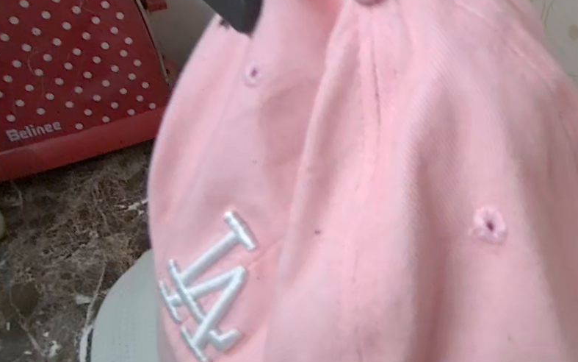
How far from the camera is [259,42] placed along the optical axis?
138mm

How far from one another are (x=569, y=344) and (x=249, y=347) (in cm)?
8.7

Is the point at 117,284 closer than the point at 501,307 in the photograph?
No

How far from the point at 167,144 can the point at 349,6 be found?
0.081 metres

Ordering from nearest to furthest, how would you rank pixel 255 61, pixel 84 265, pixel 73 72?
pixel 255 61, pixel 84 265, pixel 73 72

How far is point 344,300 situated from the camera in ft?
0.360

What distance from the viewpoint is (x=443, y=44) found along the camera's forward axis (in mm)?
100

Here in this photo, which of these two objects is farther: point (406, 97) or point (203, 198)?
point (203, 198)

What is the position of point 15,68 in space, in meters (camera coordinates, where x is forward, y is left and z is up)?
(0.545, 0.239, 0.100)

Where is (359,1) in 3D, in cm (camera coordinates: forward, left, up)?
(11.3, -1.7, 3.9)

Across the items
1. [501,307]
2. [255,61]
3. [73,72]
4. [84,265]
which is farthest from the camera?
[73,72]

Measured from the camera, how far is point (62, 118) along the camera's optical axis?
1.898 feet

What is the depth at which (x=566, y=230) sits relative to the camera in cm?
10.1

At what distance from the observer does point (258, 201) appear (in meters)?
0.144

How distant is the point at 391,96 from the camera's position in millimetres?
107

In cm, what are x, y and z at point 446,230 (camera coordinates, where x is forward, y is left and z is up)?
(10.2, -3.4, -1.0)

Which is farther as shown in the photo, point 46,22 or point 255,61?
point 46,22

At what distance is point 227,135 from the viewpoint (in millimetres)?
147

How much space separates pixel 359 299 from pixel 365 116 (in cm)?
3.7

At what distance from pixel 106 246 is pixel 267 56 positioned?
439mm

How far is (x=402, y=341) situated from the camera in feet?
0.340

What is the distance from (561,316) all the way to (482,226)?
24 mm

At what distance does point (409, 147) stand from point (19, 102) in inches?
21.11
